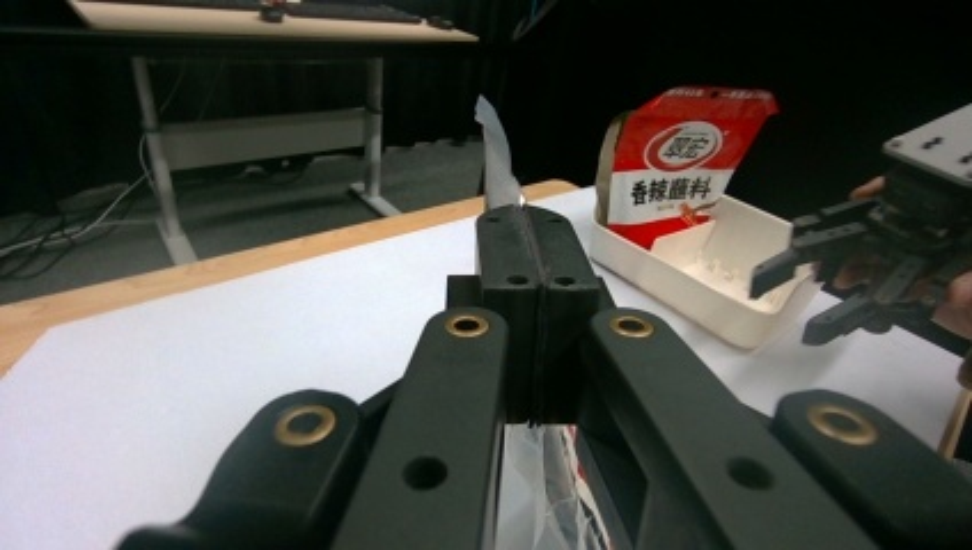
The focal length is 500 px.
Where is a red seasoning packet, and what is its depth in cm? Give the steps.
Pixel: (691, 131)
Opposite edges: (624, 237), (718, 88)
Size in the image = √((718 - 624)² + (237 - 88)²) = 176 px
Physical size ≈ 17.5 cm
Depth = focal length · physical size / size in the image = 500 · 17.5 / 176 = 49.7 cm
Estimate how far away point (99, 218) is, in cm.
168.0
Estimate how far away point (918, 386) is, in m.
0.48
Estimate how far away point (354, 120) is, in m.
1.93
